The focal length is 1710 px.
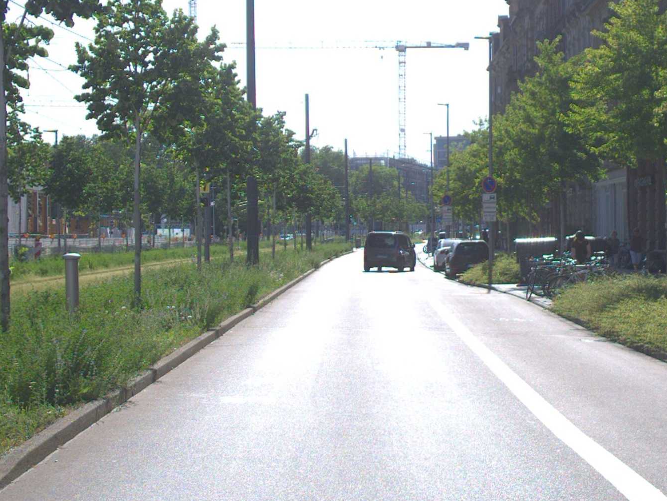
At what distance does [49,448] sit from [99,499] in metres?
1.61

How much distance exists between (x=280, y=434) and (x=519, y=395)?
14.6 feet

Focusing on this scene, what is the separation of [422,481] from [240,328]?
16.5 m

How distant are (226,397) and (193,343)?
18.1ft

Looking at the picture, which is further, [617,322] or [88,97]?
[617,322]

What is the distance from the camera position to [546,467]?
11752mm

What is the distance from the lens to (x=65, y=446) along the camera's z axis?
39.5ft

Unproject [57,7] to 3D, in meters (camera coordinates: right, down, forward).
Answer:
(-2.59, -2.26, 16.14)

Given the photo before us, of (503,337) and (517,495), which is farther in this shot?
(503,337)

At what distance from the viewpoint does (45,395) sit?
14111 mm

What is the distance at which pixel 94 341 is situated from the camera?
15473mm

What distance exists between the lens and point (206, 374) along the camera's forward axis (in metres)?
18.8

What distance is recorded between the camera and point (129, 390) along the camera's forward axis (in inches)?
597

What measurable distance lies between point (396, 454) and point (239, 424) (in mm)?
2310

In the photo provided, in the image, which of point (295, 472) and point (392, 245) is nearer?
point (295, 472)

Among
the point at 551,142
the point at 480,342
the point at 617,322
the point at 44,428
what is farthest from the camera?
the point at 551,142

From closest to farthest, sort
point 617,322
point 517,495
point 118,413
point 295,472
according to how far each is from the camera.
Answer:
point 517,495 → point 295,472 → point 118,413 → point 617,322

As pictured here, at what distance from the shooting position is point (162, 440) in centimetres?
1286

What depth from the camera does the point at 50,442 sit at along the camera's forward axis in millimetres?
11862

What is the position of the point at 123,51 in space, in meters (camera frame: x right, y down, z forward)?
(-3.17, -2.98, 25.95)

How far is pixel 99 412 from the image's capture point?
45.2ft

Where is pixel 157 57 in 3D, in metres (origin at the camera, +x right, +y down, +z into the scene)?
(-2.62, -2.85, 25.57)

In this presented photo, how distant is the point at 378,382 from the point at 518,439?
5.26 meters
